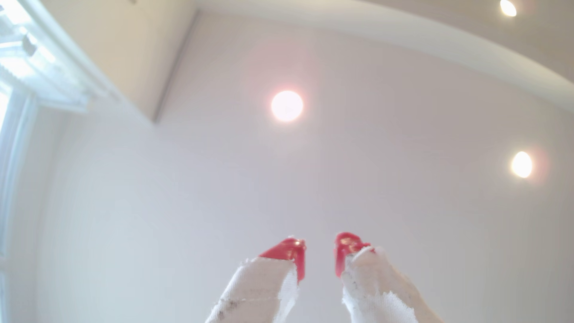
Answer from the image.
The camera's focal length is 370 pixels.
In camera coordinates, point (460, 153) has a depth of 85 centimeters.
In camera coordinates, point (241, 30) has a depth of 91 centimeters.
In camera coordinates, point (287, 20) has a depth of 90 centimeters.
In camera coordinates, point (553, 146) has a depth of 86 centimeters.
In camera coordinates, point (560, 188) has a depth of 84 centimeters.
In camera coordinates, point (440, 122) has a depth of 87 centimeters.
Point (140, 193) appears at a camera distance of 85 centimeters.
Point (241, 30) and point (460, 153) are 65 centimeters apart.
